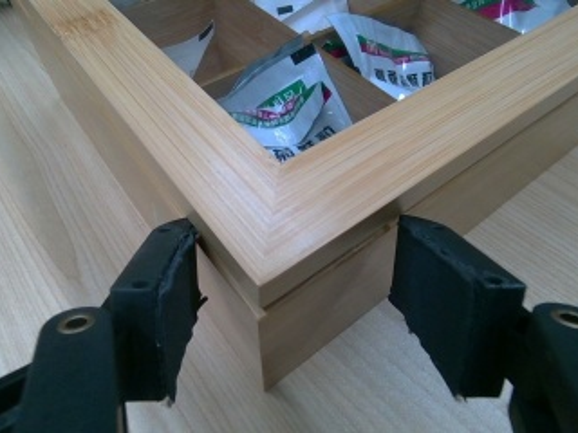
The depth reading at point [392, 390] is fifteen centimetres.
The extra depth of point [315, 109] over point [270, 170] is five centimetres.
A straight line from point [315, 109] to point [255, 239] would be seven centimetres long.
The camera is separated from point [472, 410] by fifteen centimetres.
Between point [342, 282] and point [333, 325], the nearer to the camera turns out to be point [342, 282].
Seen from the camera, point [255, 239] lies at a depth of eight centimetres.
